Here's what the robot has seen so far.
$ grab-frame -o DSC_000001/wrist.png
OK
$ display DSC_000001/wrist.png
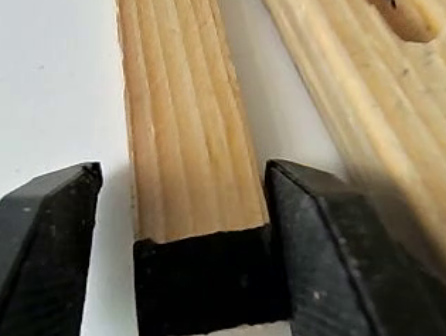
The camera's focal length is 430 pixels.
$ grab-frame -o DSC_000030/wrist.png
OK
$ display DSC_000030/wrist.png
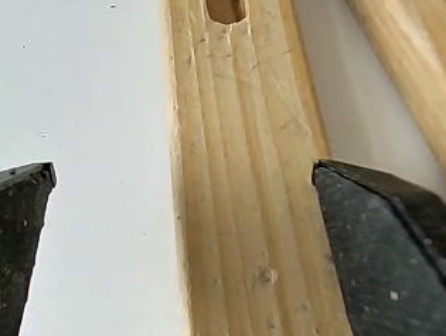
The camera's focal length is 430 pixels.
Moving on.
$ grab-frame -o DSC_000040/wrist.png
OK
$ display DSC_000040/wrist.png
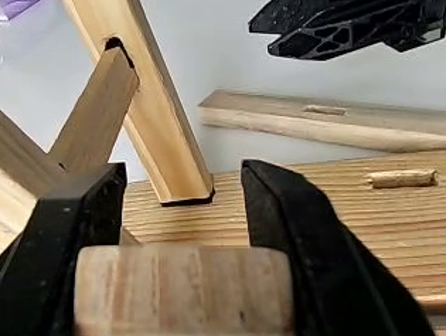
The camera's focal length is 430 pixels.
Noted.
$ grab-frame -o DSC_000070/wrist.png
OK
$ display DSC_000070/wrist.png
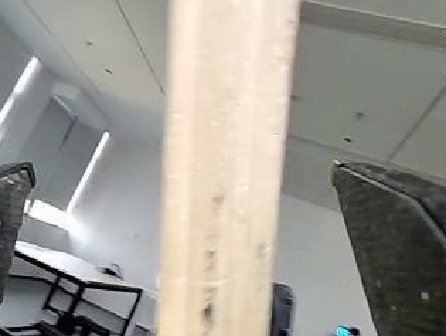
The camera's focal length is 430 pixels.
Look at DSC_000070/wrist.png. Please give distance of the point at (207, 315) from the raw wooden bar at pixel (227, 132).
0.046 m
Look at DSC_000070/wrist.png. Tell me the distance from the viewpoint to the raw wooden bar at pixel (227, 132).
0.097 m
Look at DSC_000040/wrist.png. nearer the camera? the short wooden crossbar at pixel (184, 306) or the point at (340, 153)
the short wooden crossbar at pixel (184, 306)
